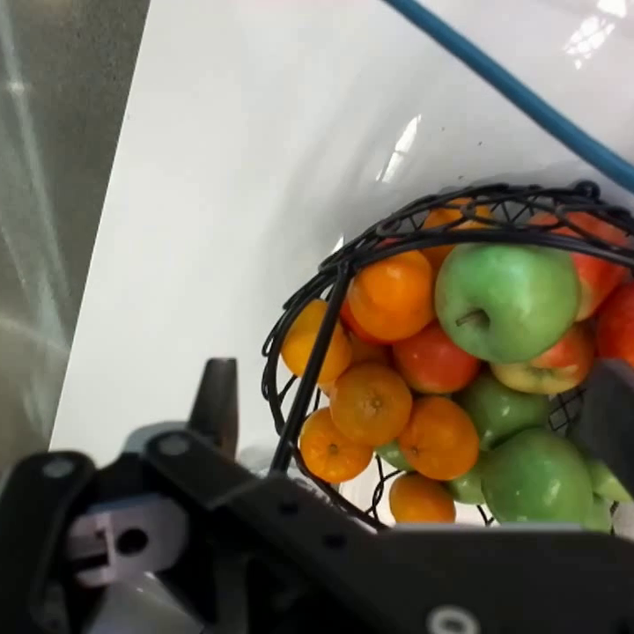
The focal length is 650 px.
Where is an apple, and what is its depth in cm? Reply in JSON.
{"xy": [508, 293], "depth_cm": 31.2}
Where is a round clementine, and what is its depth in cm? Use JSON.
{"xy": [372, 399], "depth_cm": 41.9}
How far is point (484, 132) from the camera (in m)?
0.388
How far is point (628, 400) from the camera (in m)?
0.141
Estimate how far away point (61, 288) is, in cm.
212.8
